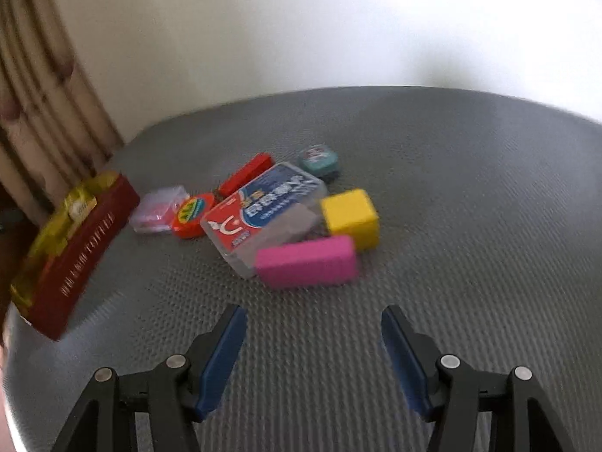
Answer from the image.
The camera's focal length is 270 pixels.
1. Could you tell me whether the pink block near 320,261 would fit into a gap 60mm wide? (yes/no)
yes
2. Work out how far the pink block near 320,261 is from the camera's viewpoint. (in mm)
151mm
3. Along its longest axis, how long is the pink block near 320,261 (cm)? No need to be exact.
6cm
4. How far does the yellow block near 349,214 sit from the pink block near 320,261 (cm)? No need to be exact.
4cm
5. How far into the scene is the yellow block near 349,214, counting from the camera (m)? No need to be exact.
0.17m
